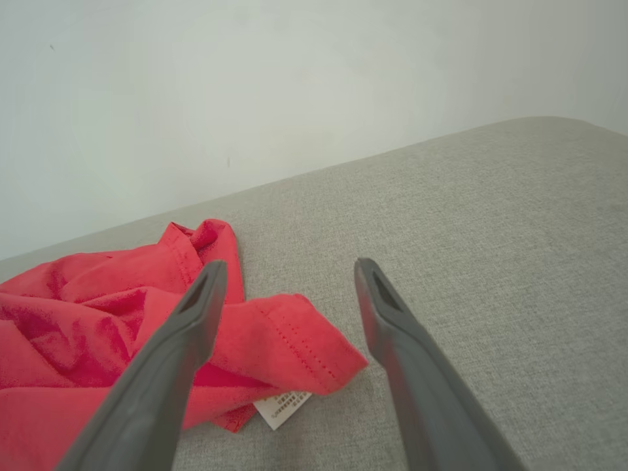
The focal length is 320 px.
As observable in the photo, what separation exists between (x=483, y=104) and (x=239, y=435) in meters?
0.590

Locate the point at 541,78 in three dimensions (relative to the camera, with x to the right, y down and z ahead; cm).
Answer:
(36.2, -24.9, 52.1)

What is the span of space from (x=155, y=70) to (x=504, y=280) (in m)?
0.545

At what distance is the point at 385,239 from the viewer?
9.47 inches

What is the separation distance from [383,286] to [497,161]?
27.9cm

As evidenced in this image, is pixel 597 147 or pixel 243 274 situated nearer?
pixel 243 274

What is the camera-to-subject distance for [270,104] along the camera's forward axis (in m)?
0.525

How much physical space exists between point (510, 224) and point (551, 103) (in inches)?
17.85

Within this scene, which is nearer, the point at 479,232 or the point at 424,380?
the point at 424,380

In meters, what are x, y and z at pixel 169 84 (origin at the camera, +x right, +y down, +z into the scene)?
(-0.225, -0.236, 0.502)

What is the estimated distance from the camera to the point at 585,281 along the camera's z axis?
6.82 inches

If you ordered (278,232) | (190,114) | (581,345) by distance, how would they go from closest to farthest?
(581,345), (278,232), (190,114)

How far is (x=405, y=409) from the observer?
6.6 cm

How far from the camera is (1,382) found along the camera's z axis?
175 mm

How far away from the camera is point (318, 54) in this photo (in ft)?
1.623

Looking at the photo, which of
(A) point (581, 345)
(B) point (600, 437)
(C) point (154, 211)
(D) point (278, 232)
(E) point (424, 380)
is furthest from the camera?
(C) point (154, 211)

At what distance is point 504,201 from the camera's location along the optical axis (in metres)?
0.250

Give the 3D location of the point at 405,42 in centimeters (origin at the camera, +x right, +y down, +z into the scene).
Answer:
(13.6, -28.6, 49.2)

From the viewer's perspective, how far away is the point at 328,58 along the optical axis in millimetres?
498

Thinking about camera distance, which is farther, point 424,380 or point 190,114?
point 190,114

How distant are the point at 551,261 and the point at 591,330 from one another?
51 mm

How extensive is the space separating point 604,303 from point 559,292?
0.020 metres

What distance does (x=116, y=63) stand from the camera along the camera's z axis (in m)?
0.484
